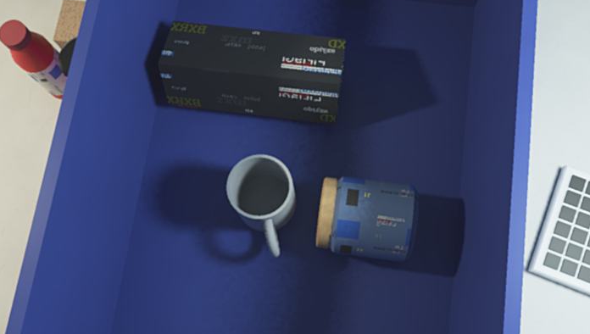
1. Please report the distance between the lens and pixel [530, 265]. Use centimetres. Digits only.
70.2
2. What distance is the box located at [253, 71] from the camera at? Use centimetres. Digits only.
68.4
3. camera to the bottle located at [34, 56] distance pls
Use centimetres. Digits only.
68.2
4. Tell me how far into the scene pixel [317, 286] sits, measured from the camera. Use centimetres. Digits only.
70.7
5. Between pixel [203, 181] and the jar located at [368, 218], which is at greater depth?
pixel [203, 181]
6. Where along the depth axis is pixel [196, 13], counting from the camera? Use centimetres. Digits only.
80.4
